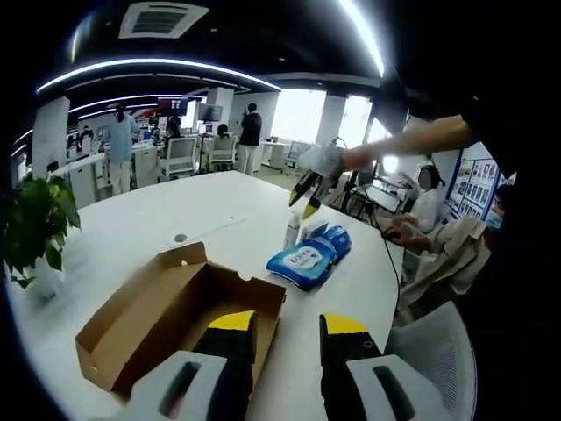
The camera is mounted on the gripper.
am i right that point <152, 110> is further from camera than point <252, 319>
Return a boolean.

True

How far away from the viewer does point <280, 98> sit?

419 cm.

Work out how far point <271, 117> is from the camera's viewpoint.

448 cm.

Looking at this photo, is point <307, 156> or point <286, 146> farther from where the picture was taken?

Point <286, 146>.

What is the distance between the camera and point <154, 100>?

356 cm.

